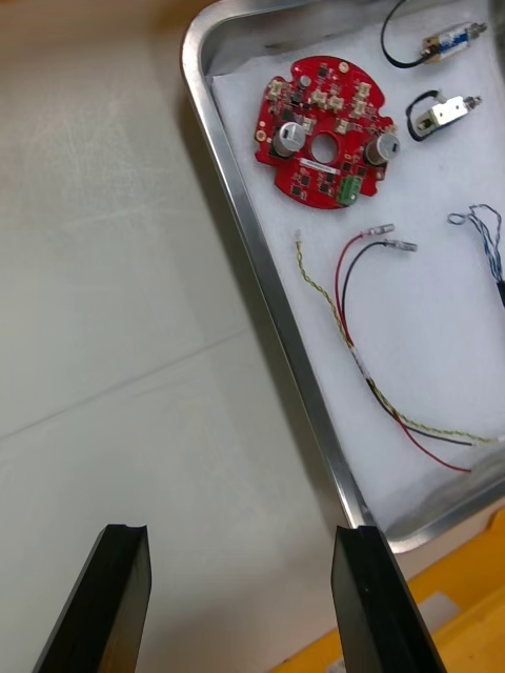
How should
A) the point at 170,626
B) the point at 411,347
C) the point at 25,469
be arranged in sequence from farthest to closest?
the point at 411,347
the point at 170,626
the point at 25,469

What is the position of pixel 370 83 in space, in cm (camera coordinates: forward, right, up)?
(25.5, 7.9, 15.7)

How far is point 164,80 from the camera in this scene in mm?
244

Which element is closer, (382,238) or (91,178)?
(91,178)

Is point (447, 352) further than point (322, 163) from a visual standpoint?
Yes

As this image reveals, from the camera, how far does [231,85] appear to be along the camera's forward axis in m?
0.25

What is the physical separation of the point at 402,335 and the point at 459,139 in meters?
0.15

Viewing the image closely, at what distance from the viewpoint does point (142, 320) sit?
24.2 centimetres

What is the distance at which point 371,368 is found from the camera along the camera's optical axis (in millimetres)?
281

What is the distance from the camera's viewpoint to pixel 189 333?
0.25 m

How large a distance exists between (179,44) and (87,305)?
0.17 meters

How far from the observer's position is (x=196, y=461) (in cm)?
25.3

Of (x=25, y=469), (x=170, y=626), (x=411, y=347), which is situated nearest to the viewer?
(x=25, y=469)

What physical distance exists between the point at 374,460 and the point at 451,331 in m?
0.11

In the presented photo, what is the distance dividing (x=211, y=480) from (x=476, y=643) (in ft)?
0.58

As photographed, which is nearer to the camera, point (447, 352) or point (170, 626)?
point (170, 626)

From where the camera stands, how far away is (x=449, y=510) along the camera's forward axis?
274 mm

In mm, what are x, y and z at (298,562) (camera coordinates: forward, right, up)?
(277, 37, -152)

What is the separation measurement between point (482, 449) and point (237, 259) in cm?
23.2

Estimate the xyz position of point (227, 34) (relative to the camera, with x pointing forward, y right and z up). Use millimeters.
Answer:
(232, -9, 171)

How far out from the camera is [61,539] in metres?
0.23

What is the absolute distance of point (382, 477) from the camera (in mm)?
291

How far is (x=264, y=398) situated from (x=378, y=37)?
247 millimetres
